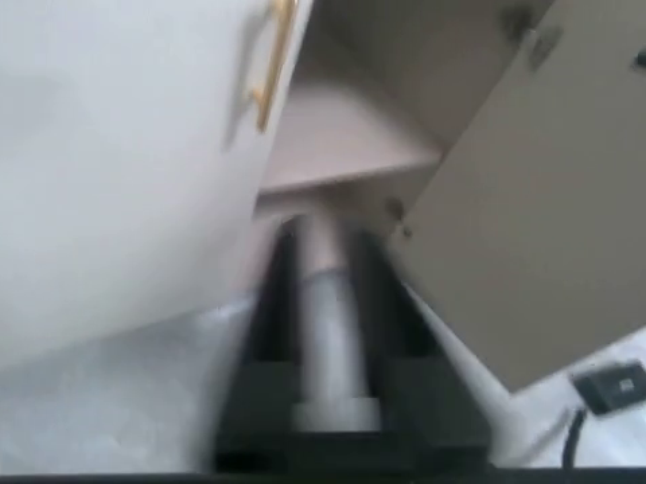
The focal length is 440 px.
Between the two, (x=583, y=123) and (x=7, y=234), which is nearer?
(x=7, y=234)

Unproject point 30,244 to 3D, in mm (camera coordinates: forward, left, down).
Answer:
(457, 320, 2)

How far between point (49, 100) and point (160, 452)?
630 mm

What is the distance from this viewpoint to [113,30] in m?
0.328

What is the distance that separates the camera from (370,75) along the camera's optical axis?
3.053 ft

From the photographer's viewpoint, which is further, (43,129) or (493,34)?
(493,34)

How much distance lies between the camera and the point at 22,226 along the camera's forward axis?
0.433m

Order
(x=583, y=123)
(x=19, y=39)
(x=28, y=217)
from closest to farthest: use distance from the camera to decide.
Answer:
(x=19, y=39)
(x=28, y=217)
(x=583, y=123)

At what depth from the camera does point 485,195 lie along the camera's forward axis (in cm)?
79.0

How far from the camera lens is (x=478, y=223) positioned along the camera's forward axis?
2.683 ft

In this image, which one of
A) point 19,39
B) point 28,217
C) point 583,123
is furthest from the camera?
point 583,123

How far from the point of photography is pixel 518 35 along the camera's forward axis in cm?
66.5

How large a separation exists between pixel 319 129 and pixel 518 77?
0.316 m

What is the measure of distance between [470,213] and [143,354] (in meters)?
0.660

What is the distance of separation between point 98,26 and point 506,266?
28.30 inches

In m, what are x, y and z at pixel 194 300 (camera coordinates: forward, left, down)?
(0.756, 0.225, 0.103)

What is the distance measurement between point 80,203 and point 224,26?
0.780ft

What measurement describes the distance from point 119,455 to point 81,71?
2.100ft

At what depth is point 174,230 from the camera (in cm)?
56.6

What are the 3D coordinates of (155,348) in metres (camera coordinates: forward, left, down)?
(0.812, 0.319, 0.204)

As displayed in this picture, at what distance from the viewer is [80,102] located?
14.19 inches

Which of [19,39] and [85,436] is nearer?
[19,39]

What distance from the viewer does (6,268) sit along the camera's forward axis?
1.534ft
